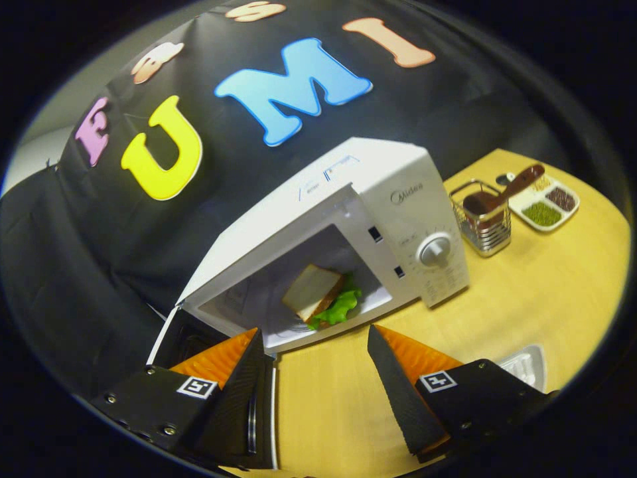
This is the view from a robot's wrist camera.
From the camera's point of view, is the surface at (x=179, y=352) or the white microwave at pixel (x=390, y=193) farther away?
The surface at (x=179, y=352)

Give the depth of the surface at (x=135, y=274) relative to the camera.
Around 48.5 centimeters

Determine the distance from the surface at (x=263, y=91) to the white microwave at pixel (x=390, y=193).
Around 47.5 centimeters

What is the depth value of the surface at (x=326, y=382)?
Around 28.1 centimeters

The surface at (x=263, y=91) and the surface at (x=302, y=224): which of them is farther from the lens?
The surface at (x=263, y=91)

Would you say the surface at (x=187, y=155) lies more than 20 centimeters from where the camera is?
Yes

